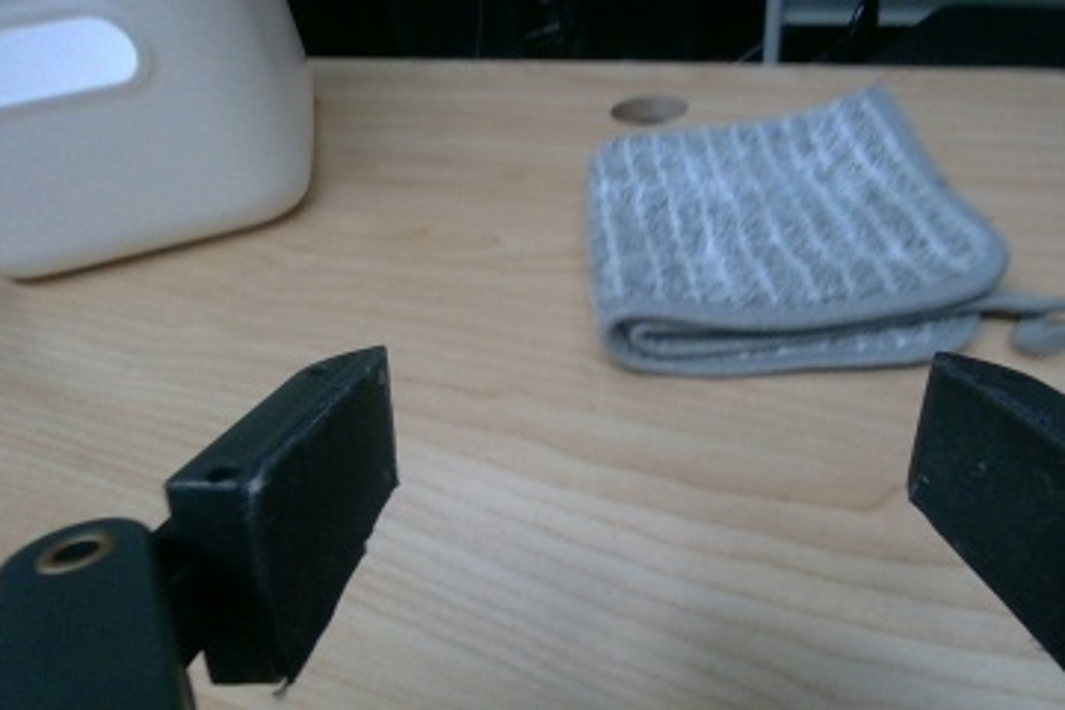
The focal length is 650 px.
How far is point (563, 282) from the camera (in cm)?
27.7
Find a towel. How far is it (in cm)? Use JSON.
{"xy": [788, 235], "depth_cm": 25.2}
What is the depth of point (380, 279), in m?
0.30
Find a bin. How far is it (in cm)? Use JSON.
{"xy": [125, 125], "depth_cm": 28.7}
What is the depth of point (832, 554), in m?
0.17
